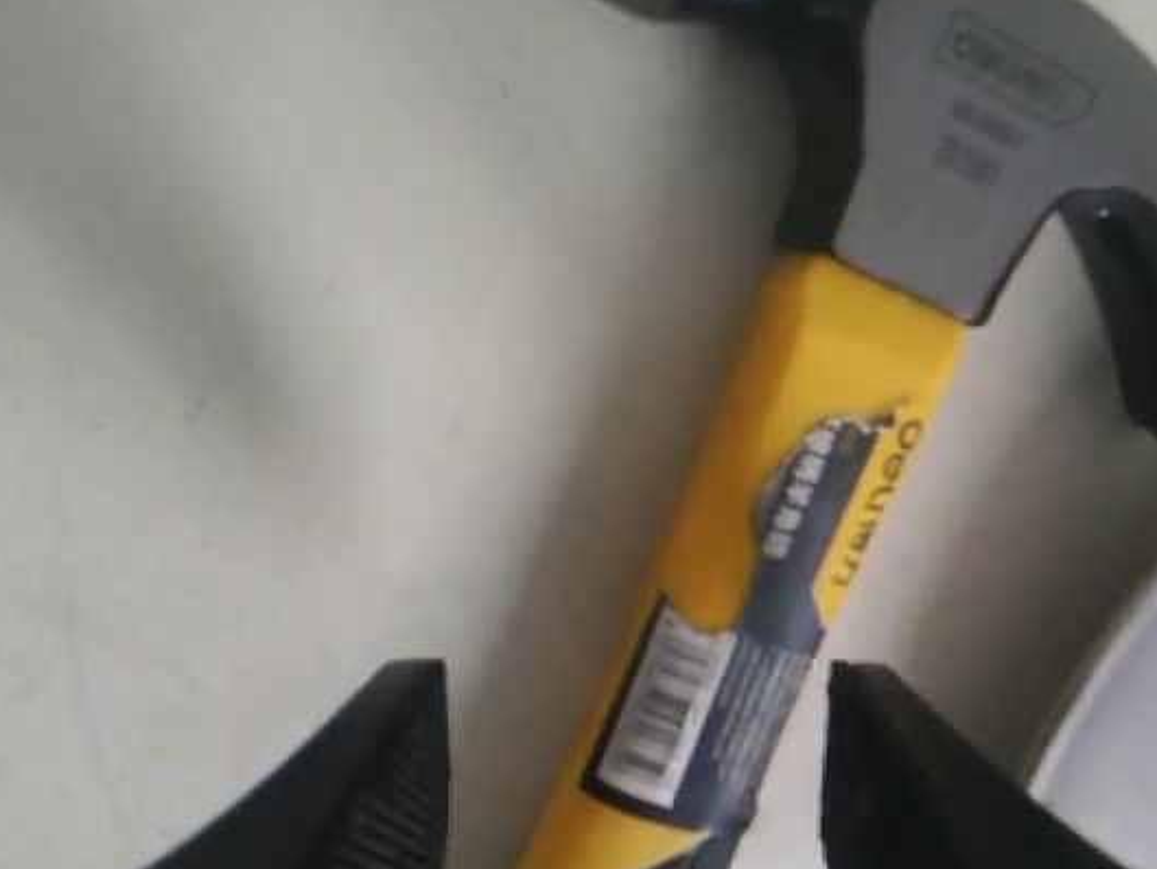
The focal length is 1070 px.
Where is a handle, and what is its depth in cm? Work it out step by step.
Pixel: (845, 371)
Edges: (629, 637), (789, 708)
Apparent size = sqrt((789 - 629)^2 + (708 - 637)^2) = 175 px
Actual size ≈ 2.2 cm
Depth = focal length * actual size / apparent size = 1070 * 2.2 / 175 = 13.5 cm
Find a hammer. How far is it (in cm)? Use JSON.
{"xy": [972, 108], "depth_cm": 12.1}
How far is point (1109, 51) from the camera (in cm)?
12.3
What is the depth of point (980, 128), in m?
0.122
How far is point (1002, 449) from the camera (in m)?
0.152
